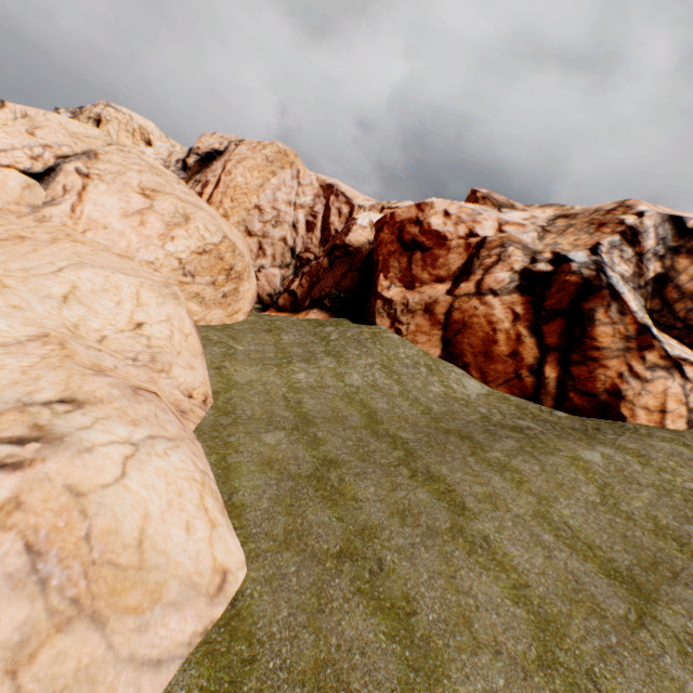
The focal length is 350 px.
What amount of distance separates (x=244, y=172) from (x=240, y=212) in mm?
7337

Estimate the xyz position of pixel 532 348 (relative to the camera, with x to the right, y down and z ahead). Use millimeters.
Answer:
(11213, 98, 20922)

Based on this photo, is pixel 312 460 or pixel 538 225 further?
pixel 538 225

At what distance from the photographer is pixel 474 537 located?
9.19 m

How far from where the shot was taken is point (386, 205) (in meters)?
47.1

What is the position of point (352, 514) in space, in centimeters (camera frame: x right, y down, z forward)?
(16, 455, 937)

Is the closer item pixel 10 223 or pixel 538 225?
pixel 10 223

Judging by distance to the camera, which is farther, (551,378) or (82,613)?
(551,378)

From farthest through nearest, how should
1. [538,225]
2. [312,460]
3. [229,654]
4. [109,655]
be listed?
[538,225]
[312,460]
[229,654]
[109,655]

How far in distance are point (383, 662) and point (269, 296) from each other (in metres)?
49.1

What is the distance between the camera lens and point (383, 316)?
84.7 feet

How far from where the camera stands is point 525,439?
15.0 meters

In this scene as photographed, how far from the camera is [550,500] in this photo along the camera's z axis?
11305 millimetres

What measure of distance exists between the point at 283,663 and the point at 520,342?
20.2 metres

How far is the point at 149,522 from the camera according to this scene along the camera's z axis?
21.6 ft

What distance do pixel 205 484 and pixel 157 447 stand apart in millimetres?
1439

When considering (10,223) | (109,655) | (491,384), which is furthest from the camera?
(491,384)

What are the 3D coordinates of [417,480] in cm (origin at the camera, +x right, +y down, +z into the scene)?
(230, 433, 1122)

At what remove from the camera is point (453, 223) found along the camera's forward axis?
26.1 metres

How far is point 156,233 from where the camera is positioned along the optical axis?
70.7ft

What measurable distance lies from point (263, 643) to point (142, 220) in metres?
23.4

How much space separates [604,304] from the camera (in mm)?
18984

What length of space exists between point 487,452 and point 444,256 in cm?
1634
